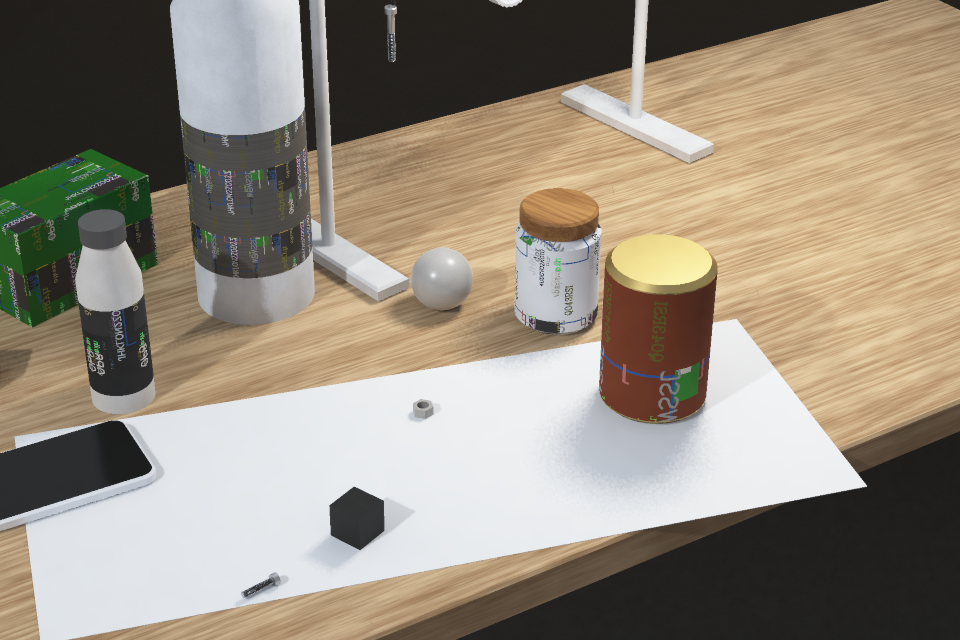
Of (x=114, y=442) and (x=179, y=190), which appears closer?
(x=114, y=442)

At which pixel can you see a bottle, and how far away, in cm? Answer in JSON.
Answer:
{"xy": [113, 316], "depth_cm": 115.6}

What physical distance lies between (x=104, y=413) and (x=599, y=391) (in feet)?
1.112

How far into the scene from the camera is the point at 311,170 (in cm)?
149.9

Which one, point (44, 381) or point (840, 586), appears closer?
point (44, 381)

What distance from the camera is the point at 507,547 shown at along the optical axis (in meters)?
1.081

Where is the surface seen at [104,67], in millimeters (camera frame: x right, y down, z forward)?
(-698, -469, 3269)

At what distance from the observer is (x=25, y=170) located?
2.923 meters

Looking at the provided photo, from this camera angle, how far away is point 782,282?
1.347 meters

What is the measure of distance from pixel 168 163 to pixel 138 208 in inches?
64.94

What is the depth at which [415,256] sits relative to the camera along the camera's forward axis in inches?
54.24

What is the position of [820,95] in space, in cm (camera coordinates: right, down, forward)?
(31.5, -20.8, 162.8)

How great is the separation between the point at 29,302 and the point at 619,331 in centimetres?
43.6

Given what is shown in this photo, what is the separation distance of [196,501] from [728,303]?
0.439 m

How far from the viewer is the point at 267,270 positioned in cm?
127.1

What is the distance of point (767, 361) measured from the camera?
125.5cm

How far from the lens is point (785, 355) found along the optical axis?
126.2 cm

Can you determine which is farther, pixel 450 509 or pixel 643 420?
pixel 643 420

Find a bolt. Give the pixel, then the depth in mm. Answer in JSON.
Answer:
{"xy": [390, 13], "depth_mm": 1309}
